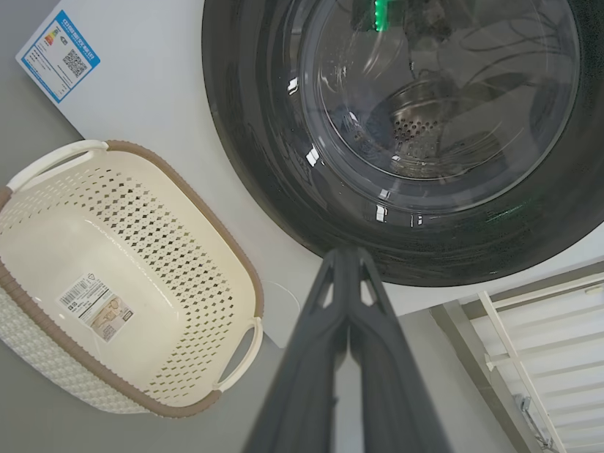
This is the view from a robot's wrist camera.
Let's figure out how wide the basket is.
27.7 centimeters.
